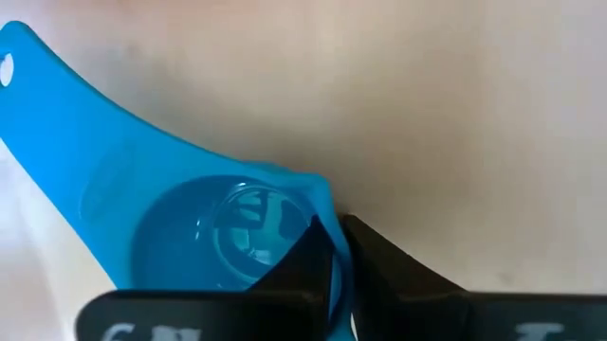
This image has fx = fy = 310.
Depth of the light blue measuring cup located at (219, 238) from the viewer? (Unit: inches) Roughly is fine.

5 in.

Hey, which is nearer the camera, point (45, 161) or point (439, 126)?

Point (439, 126).

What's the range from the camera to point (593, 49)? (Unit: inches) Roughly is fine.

3 in.

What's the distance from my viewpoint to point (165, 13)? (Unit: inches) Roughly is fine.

4 in.

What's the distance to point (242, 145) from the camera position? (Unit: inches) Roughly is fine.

4 in.

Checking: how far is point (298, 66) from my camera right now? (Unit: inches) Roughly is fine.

4 in.

